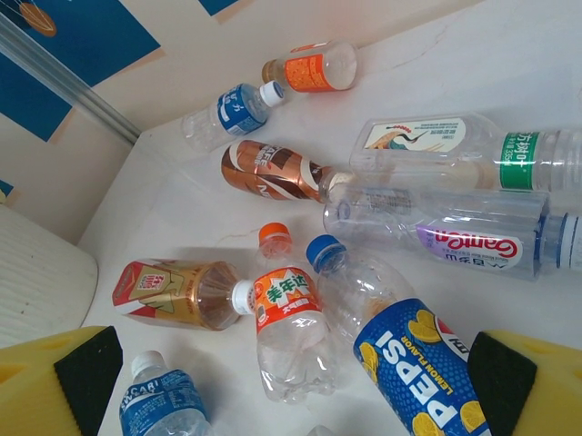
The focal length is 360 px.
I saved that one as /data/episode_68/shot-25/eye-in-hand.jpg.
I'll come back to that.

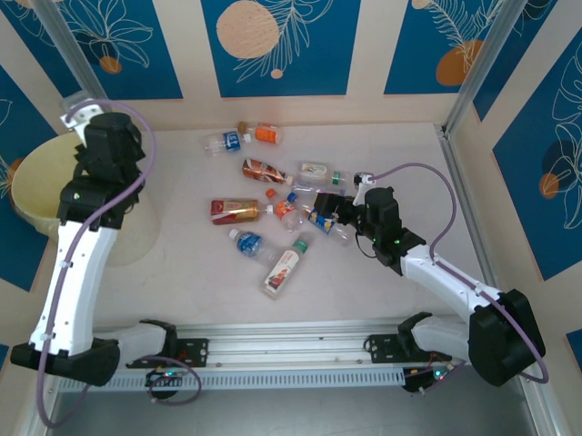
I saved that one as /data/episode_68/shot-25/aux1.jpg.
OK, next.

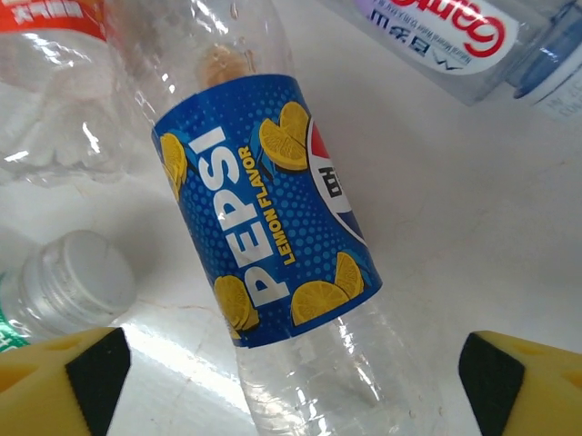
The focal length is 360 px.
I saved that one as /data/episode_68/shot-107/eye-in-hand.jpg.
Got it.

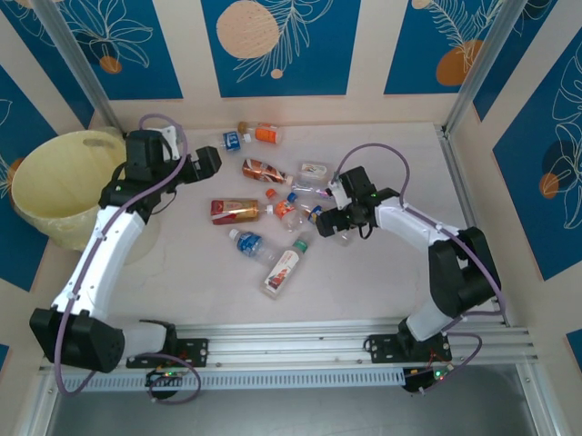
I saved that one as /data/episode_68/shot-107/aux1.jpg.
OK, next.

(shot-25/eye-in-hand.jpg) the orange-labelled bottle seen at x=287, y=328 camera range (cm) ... 25.5
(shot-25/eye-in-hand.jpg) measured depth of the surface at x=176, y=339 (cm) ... 39.1
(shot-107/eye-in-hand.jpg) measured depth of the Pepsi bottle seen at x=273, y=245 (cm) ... 10.3
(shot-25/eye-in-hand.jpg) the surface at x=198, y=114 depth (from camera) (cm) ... 52.8
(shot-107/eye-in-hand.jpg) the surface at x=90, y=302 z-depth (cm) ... 13.3
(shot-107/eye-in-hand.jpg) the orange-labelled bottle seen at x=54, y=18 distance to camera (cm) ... 11.9
